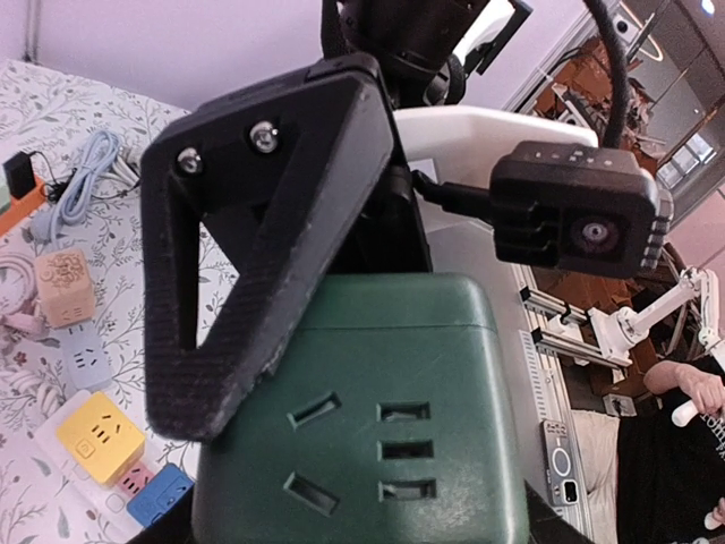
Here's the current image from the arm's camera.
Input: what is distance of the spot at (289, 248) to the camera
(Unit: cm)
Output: approx. 6.7 centimetres
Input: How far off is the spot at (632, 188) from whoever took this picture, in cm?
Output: approx. 8.3 centimetres
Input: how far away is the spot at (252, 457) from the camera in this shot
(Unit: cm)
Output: approx. 5.6 centimetres
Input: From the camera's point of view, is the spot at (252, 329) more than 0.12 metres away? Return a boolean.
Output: false
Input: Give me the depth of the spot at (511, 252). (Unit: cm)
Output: approx. 11.8 centimetres
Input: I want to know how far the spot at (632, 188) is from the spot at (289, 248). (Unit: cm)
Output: approx. 8.8 centimetres
